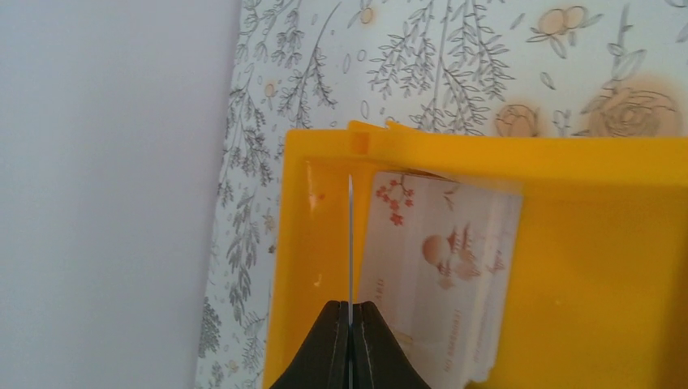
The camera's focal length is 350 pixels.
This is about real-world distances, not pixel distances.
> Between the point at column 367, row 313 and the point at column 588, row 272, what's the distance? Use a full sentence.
The distance from the point at column 367, row 313 to the point at column 588, row 272 is 0.108 metres.
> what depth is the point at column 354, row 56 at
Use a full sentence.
Looking through the camera, the point at column 354, row 56 is about 0.207 metres away.
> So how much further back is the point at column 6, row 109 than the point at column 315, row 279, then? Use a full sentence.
Subtracting the depth of the point at column 315, row 279 from that of the point at column 6, row 109 gives 0.044 metres.
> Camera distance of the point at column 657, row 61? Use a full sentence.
Looking through the camera, the point at column 657, row 61 is about 0.126 metres away.
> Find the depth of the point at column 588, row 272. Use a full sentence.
The point at column 588, row 272 sits 0.138 metres from the camera.
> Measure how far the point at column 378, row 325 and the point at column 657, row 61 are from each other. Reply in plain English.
Straight-line distance, the point at column 378, row 325 to the point at column 657, row 61: 0.140 metres.
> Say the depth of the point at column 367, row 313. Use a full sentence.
In this image, the depth of the point at column 367, row 313 is roughly 0.082 metres.
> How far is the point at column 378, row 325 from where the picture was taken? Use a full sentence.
From the lens, the point at column 378, row 325 is about 0.075 metres away.
